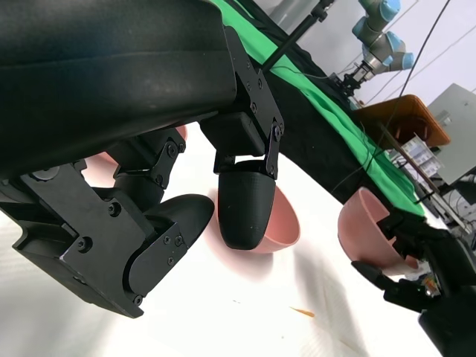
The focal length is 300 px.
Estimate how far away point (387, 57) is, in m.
1.223
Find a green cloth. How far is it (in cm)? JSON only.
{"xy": [389, 178], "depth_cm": 99.1}
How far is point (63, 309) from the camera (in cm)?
19.0
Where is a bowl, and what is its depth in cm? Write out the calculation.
Position in the image: (364, 243)
Edges: (348, 200), (391, 275)
Span in pixels = √((391 - 348)² + (275 - 200)²) = 86 px
Actual span ≈ 10.1 cm
Depth = focal length · actual span / span in pixels = 300 · 10.1 / 86 = 35.2 cm
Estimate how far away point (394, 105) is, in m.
1.075
